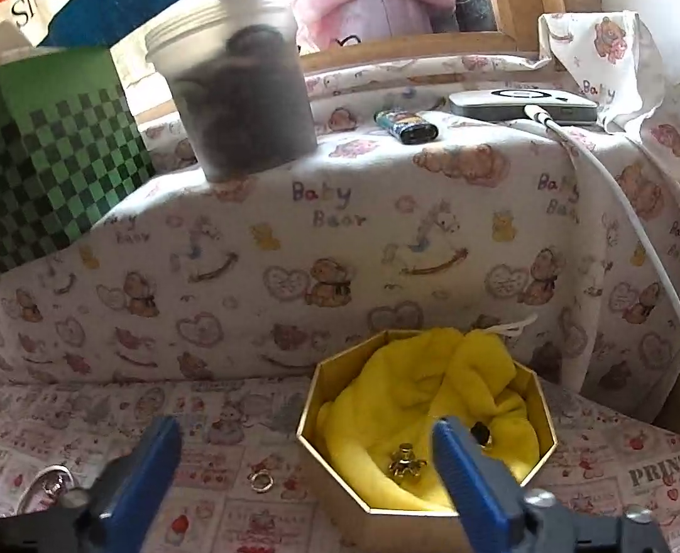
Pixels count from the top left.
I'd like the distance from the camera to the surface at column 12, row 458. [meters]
0.214 m

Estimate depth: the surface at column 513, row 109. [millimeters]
199 mm

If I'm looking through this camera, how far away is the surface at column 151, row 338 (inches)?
10.3 in

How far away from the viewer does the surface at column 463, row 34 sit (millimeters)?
284 mm

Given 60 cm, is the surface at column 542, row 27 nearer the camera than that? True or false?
true

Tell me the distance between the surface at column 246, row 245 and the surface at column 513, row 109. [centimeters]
18.0 cm

